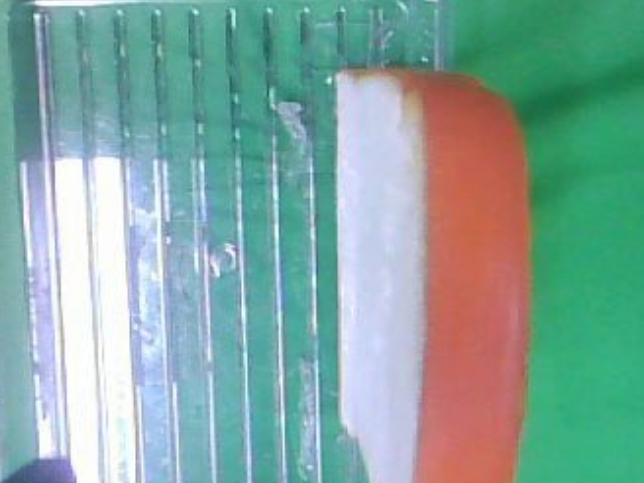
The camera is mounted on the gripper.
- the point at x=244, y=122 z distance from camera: 30.4 cm.
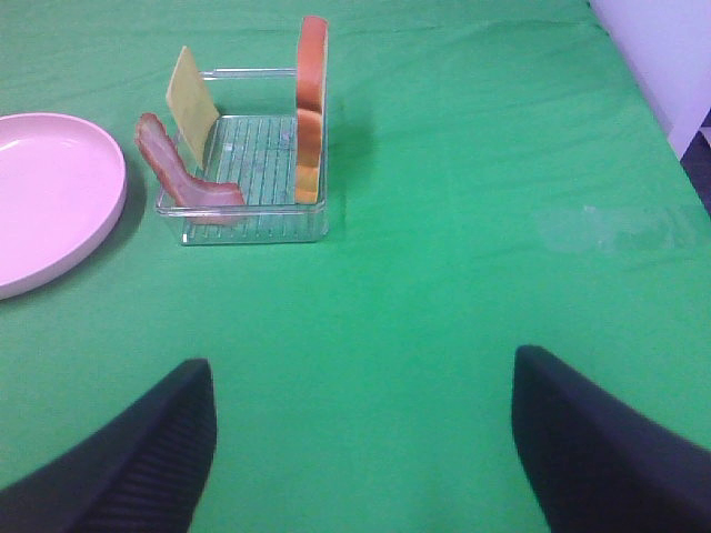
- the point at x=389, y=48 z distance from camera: 65.7 cm.
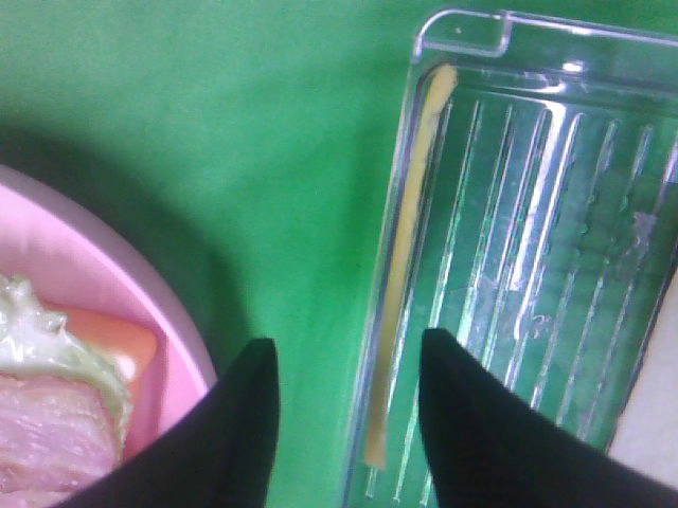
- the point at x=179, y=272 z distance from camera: 19.4 cm.
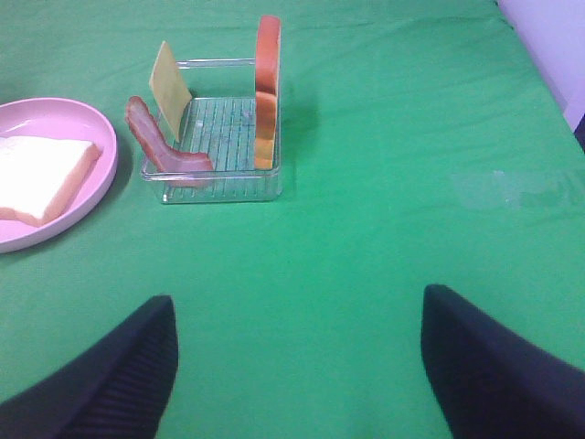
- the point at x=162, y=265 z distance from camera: 41.9 cm.
